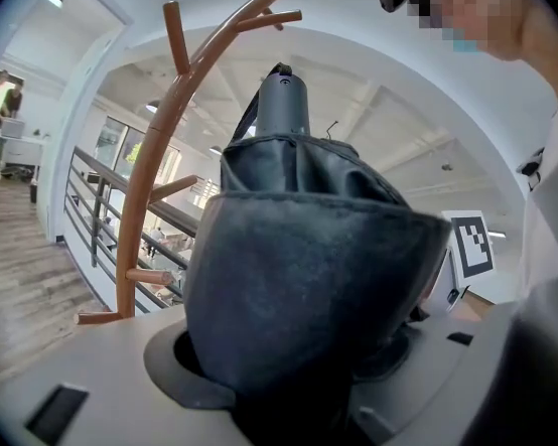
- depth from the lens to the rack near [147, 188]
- Around 16 cm
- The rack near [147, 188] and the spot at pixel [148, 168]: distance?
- Around 3 cm
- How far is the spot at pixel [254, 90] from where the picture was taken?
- Around 299 cm
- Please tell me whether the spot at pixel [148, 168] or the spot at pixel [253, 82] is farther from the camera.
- The spot at pixel [253, 82]
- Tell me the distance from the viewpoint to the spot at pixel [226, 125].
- Around 485 cm
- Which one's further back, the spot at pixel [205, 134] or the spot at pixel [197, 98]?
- The spot at pixel [205, 134]
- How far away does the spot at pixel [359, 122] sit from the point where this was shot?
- Around 295 cm
